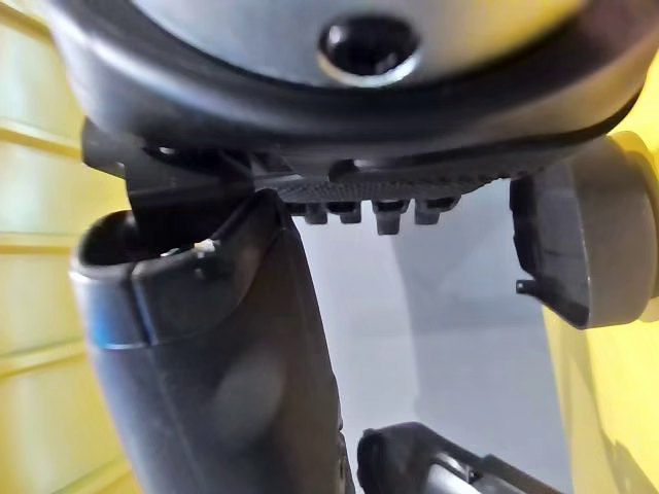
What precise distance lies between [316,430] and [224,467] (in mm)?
23

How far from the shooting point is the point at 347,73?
0.171 ft

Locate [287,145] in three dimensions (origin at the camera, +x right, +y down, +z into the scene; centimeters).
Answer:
(-0.9, -2.0, 6.0)

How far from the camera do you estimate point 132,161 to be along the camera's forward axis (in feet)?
0.208

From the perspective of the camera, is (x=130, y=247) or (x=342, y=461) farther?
(x=342, y=461)

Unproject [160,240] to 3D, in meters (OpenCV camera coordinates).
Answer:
(-0.038, -0.002, 0.068)

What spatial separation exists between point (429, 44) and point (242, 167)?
0.044 m

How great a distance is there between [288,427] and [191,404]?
0.87 inches

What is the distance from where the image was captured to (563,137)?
0.204ft

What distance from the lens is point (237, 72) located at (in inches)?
2.06

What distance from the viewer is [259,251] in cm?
6.7

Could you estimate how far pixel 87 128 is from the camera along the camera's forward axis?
6.1 cm

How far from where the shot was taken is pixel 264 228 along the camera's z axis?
0.070 metres

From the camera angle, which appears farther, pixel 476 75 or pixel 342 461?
pixel 342 461

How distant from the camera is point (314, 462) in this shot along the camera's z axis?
0.076 meters

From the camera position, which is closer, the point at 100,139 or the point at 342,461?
the point at 100,139

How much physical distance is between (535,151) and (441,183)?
21 mm

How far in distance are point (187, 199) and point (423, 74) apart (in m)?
0.051

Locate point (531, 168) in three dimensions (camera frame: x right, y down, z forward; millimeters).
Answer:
(44, -19, 70)

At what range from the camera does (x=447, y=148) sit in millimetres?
62
